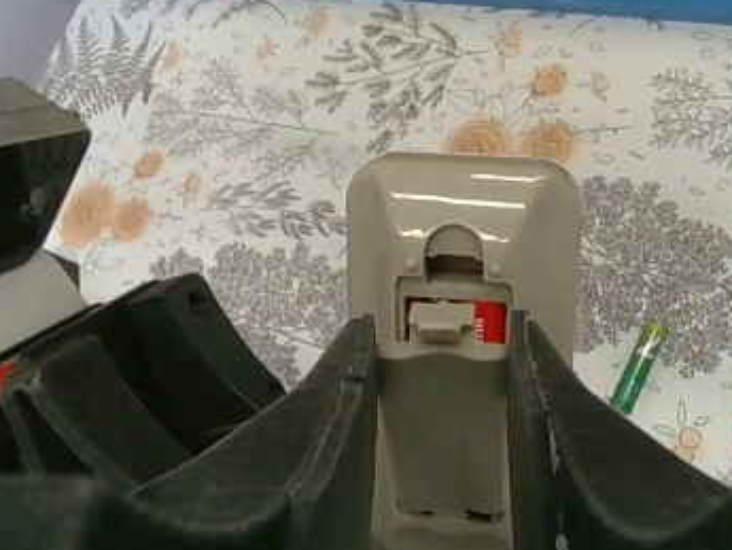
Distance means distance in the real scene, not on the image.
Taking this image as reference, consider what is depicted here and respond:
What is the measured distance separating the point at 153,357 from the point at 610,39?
1.035ft

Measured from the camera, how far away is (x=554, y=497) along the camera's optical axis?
0.267 ft

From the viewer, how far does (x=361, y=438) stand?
10.7 centimetres

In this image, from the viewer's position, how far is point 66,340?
0.660 feet

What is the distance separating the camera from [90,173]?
1.944 feet

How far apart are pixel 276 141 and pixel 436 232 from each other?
0.37 metres

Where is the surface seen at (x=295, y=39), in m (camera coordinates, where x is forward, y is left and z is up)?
(0.540, 0.045, 0.152)

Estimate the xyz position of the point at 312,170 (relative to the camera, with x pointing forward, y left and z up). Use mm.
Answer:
(499, 31, 62)

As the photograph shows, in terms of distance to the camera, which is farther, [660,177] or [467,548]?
[660,177]

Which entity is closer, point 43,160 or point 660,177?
point 43,160

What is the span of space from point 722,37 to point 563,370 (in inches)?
13.75

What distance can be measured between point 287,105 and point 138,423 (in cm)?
36.6

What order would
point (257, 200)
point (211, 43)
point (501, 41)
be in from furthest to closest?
point (211, 43), point (257, 200), point (501, 41)

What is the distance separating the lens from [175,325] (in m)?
0.22

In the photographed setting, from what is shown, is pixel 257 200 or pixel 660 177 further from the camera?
pixel 257 200

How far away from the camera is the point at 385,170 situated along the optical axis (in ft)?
0.56

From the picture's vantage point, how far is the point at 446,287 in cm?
16.6

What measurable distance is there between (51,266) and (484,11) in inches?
12.99

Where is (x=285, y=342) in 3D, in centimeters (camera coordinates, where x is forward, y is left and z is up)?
(47.1, 4.3, -3.7)

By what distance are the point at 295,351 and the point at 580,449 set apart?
38.4 centimetres

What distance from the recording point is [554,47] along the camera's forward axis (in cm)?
44.6

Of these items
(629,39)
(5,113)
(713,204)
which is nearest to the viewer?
(5,113)

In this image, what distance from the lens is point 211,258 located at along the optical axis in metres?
0.52
